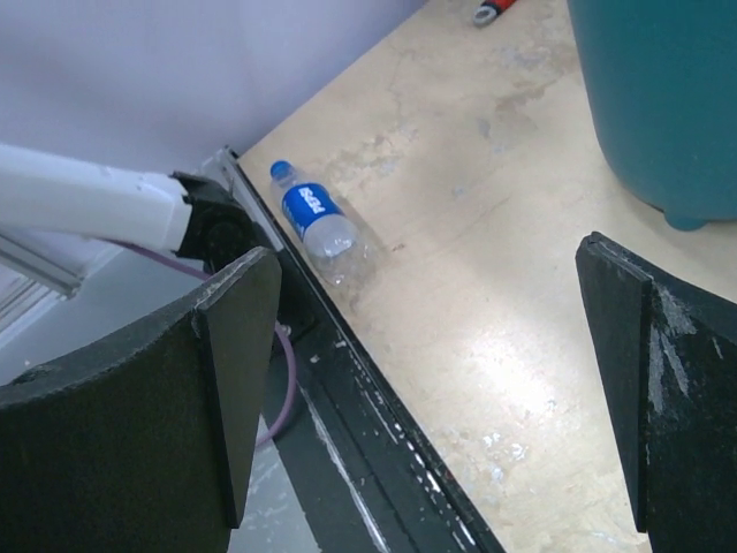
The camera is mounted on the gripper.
Of the two, the point at (13, 295) and the point at (261, 269), which is closest to the camera? Reply in plain English.
The point at (261, 269) is closer to the camera.
Of the two, the point at (730, 460) and the point at (151, 105), which is closest to the camera? Reply in plain English.
The point at (730, 460) is closer to the camera.
Of the two, the point at (76, 205) and the point at (181, 22), which is closest to the camera? Reply in plain English.
The point at (76, 205) is closer to the camera.
For this image, determine the depth of the point at (228, 89). Report lengths in mm. No need to be exact. Reply in plain English.
That's 682 millimetres.
Not the pixel distance, the real one: how far is the point at (228, 89) from the point at (181, 22) (mm)? No need to be exact. Reply in plain English.
Looks like 91 millimetres.
How far apart are the point at (76, 205) and the point at (261, 269) in real space, point to point (mm)? No need to be exact. Reply in plain English.
That's roughly 325 millimetres.
